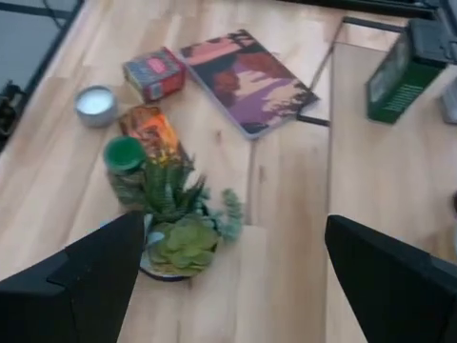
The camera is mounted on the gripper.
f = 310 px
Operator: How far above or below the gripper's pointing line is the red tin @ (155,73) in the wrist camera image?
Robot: Up: 0.033 m
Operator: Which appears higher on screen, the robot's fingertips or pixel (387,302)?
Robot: The robot's fingertips
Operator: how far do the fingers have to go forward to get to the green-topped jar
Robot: 0.220 m
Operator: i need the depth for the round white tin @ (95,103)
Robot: 0.462 m
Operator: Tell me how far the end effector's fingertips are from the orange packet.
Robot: 0.374 m
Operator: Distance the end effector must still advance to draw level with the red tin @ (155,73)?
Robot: 0.408 m
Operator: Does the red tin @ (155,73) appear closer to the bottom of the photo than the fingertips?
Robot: No
